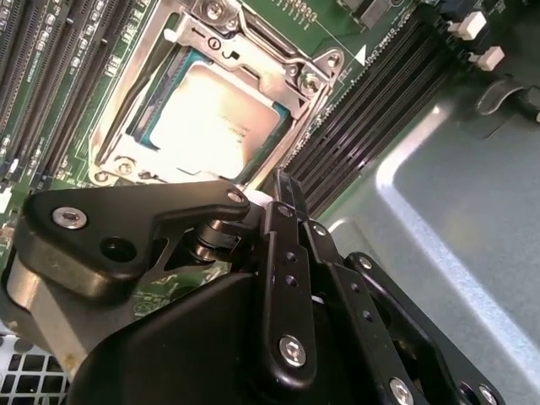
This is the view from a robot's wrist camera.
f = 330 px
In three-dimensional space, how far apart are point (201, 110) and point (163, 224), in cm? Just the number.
5.9

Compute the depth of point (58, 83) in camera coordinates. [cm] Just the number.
11.4

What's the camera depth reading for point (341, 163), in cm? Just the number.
17.3

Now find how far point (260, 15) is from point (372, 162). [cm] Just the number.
9.6

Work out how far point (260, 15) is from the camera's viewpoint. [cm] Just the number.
11.8

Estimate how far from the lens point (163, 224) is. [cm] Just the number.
8.5

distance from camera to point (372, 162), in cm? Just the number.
17.9

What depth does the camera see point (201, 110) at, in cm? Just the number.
12.8

